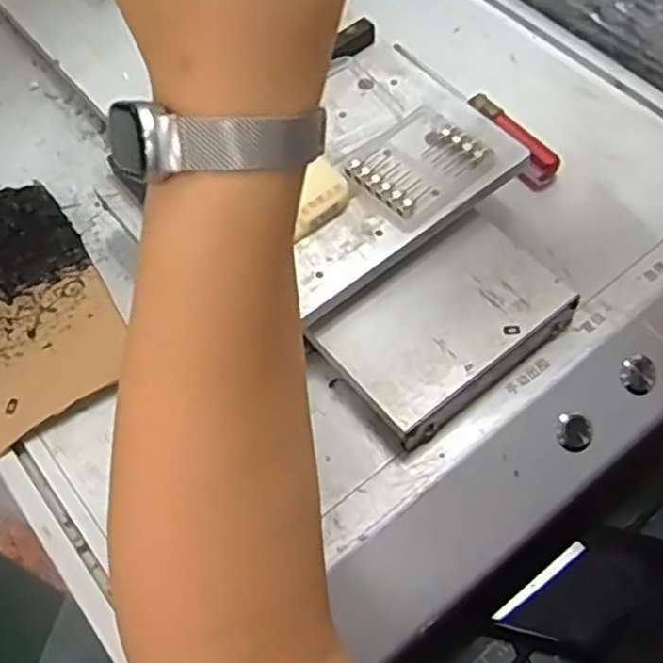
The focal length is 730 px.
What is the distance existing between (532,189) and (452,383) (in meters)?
0.156

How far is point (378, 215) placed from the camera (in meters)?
0.392

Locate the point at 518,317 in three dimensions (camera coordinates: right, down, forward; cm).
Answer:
(9.6, -0.7, 37.5)

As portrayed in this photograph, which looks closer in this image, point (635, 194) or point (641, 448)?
point (635, 194)

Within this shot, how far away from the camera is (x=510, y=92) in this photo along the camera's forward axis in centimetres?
48.8

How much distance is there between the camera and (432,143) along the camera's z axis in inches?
16.29

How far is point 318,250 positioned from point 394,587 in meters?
0.173

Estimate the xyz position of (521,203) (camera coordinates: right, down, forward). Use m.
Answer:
(0.114, -0.076, 0.441)

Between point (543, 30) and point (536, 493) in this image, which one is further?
point (543, 30)

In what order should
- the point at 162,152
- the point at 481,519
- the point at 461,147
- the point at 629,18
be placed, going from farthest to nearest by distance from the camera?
1. the point at 629,18
2. the point at 461,147
3. the point at 481,519
4. the point at 162,152

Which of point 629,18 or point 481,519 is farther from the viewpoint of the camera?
point 629,18

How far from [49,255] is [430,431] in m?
0.244

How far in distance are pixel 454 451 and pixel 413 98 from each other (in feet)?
0.688

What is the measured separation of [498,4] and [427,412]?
0.335 meters

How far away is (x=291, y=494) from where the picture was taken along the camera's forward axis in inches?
10.15

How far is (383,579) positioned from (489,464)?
7.7cm

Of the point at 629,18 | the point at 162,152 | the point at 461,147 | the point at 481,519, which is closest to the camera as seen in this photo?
the point at 162,152

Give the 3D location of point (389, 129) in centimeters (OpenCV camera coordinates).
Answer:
(3.3, -11.5, 42.4)

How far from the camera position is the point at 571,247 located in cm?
42.2

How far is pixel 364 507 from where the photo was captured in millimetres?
353

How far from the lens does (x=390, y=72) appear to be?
44.9 centimetres

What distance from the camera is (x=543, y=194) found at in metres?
0.445

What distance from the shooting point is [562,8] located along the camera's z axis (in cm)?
51.6
